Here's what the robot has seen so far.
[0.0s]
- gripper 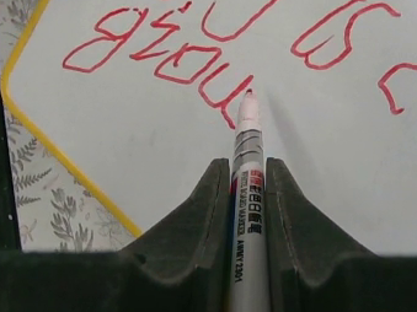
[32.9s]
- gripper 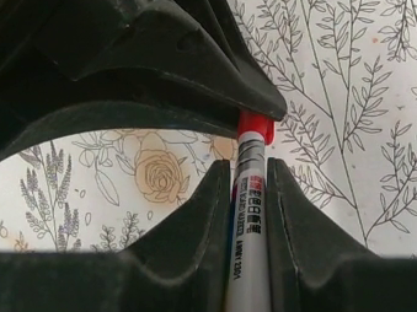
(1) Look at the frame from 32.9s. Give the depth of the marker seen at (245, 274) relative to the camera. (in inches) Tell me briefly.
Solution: 4.1 inches.
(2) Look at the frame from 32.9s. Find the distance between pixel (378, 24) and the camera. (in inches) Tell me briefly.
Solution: Looks like 7.5 inches.
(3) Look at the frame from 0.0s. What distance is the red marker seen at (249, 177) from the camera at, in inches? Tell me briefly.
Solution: Depth: 5.3 inches.
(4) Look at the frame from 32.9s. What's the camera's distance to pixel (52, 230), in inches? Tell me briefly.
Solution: Somewhere near 10.7 inches.
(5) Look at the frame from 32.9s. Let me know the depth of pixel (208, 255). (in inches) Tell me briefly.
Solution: 3.2 inches from the camera.
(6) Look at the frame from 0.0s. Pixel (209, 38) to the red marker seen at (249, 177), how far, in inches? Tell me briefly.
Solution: The distance is about 4.9 inches.
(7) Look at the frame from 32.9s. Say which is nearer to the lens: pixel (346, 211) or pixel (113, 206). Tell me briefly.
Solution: That would be pixel (346, 211).
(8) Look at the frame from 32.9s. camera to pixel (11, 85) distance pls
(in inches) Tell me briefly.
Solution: It's about 4.5 inches away.
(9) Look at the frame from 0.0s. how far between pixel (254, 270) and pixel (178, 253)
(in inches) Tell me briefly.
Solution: Roughly 0.8 inches.
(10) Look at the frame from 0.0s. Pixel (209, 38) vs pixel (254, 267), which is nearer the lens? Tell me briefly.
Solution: Pixel (254, 267) is nearer.
